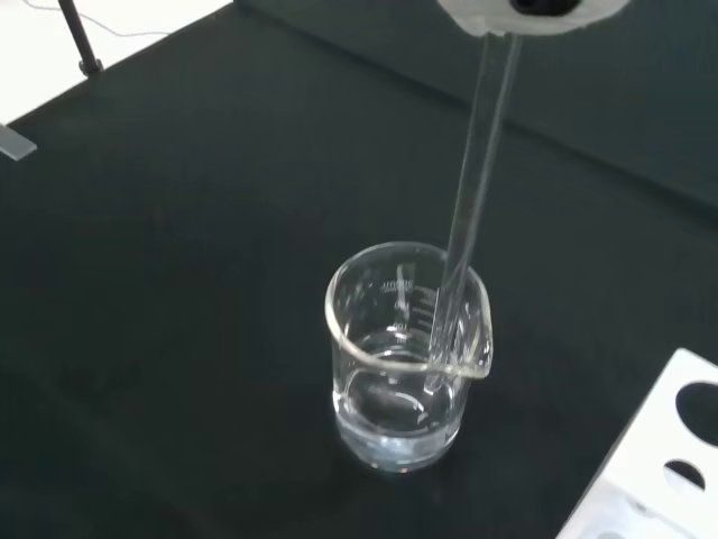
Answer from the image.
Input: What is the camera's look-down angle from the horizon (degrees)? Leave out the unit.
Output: 49
